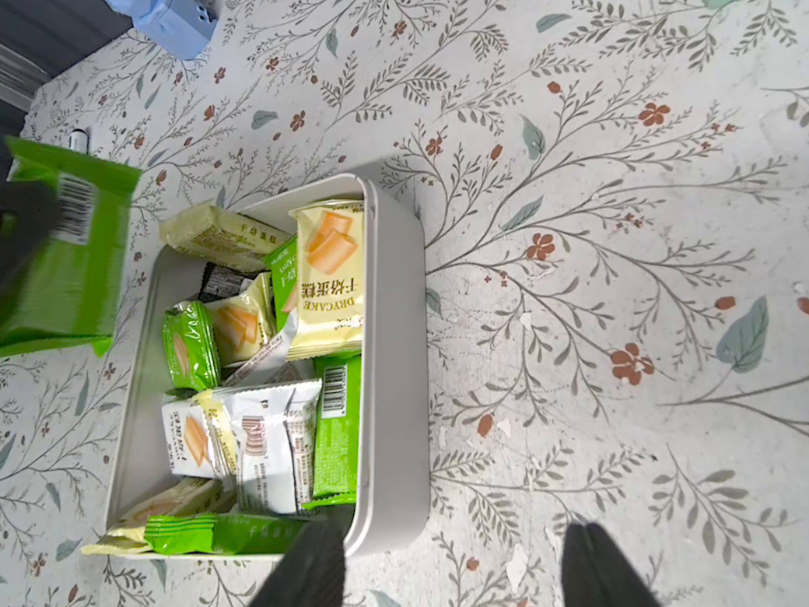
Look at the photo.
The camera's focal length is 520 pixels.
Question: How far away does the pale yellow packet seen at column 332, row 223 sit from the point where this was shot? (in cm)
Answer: 29.2cm.

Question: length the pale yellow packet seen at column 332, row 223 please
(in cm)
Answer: 7.9cm.

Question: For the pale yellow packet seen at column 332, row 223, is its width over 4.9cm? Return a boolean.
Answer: False

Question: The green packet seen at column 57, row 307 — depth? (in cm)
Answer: 22.3cm.

